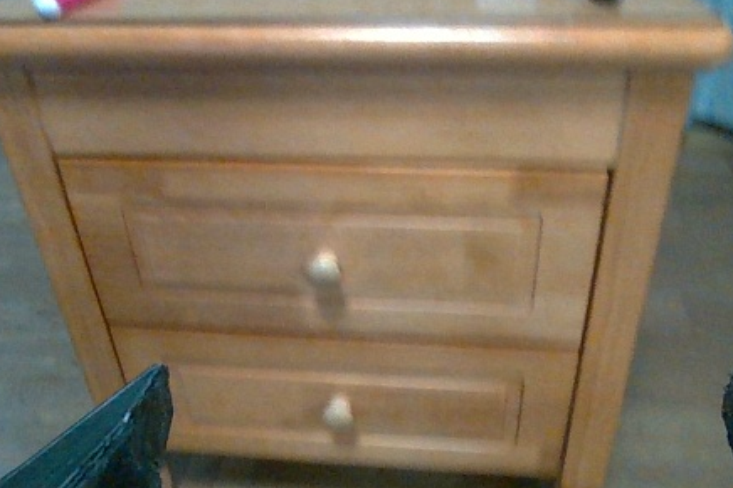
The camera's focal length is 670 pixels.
- true length of the drawer at (478, 256): 36.4 cm
- depth to the knob at (337, 413): 54.4 cm
